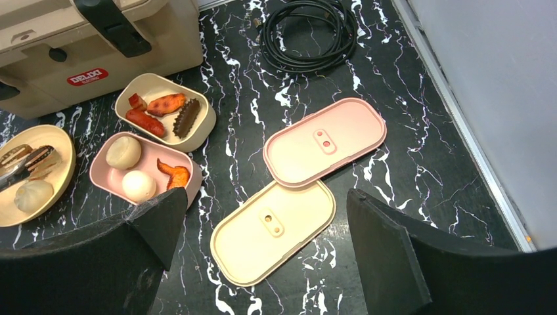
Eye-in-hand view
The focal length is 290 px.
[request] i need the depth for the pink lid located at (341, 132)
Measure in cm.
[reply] approximately 43.7 centimetres
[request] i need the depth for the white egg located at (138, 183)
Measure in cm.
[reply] approximately 43.6 centimetres
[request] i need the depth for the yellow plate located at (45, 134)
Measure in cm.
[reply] approximately 55.8 centimetres
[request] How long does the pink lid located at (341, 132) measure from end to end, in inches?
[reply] approximately 7.4 inches
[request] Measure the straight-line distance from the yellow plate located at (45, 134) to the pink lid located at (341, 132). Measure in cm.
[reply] approximately 57.1 centimetres
